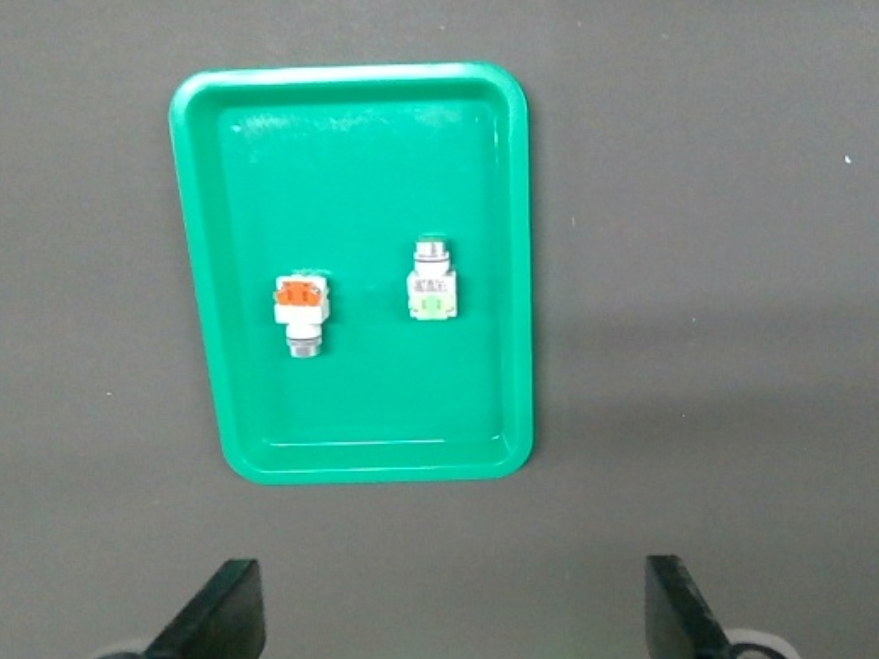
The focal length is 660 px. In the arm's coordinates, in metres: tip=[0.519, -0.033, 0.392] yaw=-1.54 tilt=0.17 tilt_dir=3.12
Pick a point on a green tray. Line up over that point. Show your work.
Green tray: pixel (317, 171)
Going straight down, the gripper lands at: (489, 306)
Gap right in the picture ≈ -0.133 m
Gap up in the picture ≈ 0.111 m
Picture right, in the arm's axes = (cos(yaw), sin(yaw)) = (cos(-1.54), sin(-1.54)) = (0.031, -1.000)
Picture up, in the arm's axes = (-sin(yaw), cos(yaw)) = (1.000, 0.031)
Move = gap right × picture right + gap up × picture up = -0.133 × (0.031, -1.000) + 0.111 × (1.000, 0.031) = (0.107, 0.136) m
New position = tip + move = (0.519, -0.033) + (0.107, 0.136) = (0.626, 0.103) m
Length of the move = √(0.107² + 0.136²) = 0.173 m
Lined up to begin with (within 0.02 m)? 0.173 ≥ 0.02, so no
